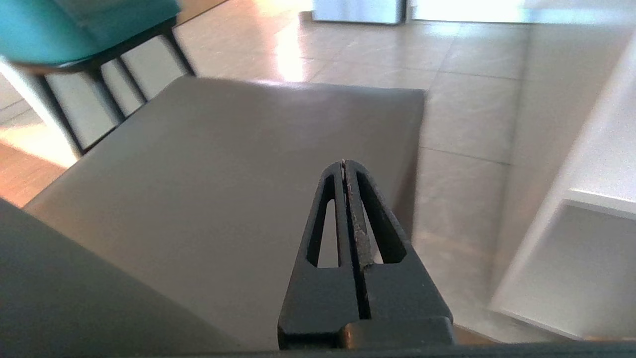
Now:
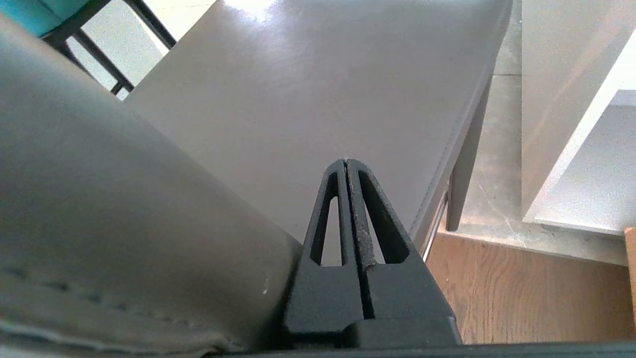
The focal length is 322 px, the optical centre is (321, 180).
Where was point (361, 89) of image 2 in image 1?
[323, 154]
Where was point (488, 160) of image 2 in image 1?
[469, 242]
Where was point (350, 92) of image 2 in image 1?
[313, 155]
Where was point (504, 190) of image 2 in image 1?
[479, 274]
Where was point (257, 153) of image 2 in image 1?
[221, 193]
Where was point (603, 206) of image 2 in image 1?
[568, 307]
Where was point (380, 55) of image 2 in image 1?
[347, 129]
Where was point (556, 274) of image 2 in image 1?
out of view
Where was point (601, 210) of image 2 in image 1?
[566, 311]
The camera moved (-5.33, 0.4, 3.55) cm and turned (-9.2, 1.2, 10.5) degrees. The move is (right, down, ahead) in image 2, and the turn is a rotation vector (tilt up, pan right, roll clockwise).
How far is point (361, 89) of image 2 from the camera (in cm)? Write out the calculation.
Match in image 1: (323, 154)
Lens distortion: small
Without the rotation = (323, 154) rotated by (9.2, -1.2, -10.5) degrees = (307, 102)
Parallax in x = 307 - 361 = -54 px
Pixels from centre = 307 - 321 = -14 px
Depth = (focal length * move right - pixels from centre * move ahead) / parallax = (322 * (-5.33) - (-14) * 3.55) / (-54) = (-1716.26 - (-49.7)) / (-54) = -1666.56 / (-54) = 30.9 cm
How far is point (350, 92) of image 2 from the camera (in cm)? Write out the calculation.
Match in image 1: (313, 155)
Lens distortion: small
Without the rotation = (313, 155) rotated by (9.2, -1.2, -10.5) degrees = (297, 105)
Parallax in x = 297 - 350 = -53 px
Pixels from centre = 297 - 321 = -24 px
Depth = (focal length * move right - pixels from centre * move ahead) / parallax = (322 * (-5.33) - (-24) * 3.55) / (-53) = (-1716.26 - (-85.2)) / (-53) = -1631.06 / (-53) = 30.8 cm
